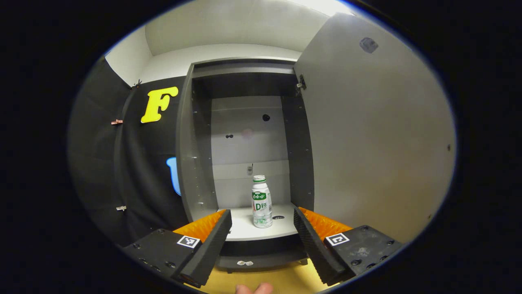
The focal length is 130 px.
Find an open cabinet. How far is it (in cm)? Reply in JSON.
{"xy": [191, 155], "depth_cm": 33.5}
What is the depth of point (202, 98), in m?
0.440
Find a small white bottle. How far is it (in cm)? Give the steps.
Position in the image: (261, 200)
Opposite edges: (251, 202), (271, 201)
Apparent span = √((271 − 251)² + (202 − 201)²) = 20 px
Physical span ≈ 5.8 cm
Distance from the camera = focal length × physical span / apparent span = 130 × 5.8 / 20 = 37.7 cm
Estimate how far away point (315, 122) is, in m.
0.299
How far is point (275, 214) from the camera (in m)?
0.442
